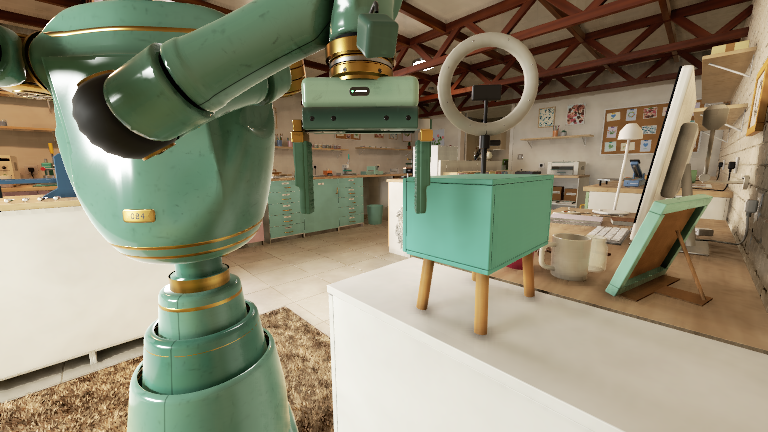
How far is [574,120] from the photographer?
4.457 metres

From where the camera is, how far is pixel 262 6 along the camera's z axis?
0.268 meters

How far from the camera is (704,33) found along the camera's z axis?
242.6 centimetres

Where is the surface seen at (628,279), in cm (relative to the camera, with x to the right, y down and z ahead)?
(51.1, 13.3, 63.0)

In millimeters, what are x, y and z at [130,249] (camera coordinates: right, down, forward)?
(-482, 64, 572)

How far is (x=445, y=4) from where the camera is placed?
95.49 inches

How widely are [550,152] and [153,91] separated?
5.376 metres

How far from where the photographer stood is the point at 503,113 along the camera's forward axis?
24.892ft

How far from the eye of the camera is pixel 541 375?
1.260 ft

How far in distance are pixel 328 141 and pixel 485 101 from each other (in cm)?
462.1

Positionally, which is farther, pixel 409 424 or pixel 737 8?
pixel 737 8

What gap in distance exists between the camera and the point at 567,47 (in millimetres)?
3337

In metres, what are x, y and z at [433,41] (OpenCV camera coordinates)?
(0.518, -1.825, 3.148)

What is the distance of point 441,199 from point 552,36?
352.7 centimetres

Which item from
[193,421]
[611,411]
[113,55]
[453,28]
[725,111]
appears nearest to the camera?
[611,411]

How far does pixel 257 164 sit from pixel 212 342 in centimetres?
39.9

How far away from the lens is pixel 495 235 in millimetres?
433

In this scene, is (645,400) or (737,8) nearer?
(645,400)

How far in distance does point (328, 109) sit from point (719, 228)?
1704mm

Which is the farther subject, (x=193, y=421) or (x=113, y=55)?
(x=193, y=421)

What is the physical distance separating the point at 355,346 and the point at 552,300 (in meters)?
0.409

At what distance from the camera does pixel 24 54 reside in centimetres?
53.0

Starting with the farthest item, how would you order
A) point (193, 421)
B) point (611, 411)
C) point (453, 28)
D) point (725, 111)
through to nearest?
point (453, 28) > point (725, 111) > point (193, 421) > point (611, 411)
